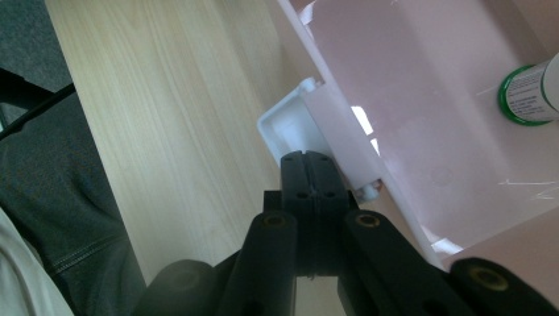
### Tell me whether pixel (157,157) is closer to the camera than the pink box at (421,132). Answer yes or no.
No.

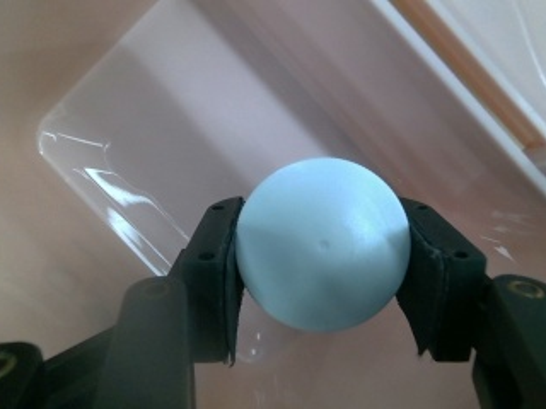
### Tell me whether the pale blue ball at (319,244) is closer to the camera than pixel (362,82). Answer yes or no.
Yes.

